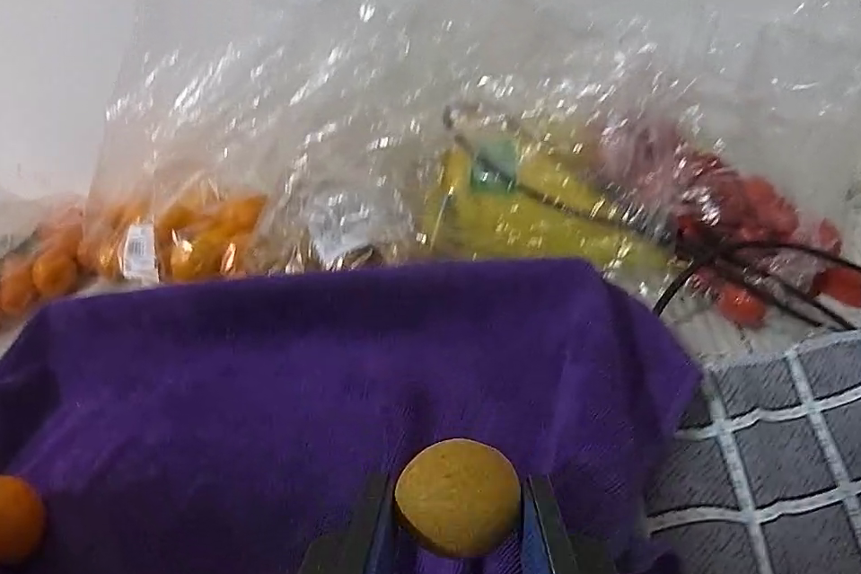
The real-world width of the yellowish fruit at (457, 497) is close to 1.0 in.
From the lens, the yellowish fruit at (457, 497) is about 4.3 in away.
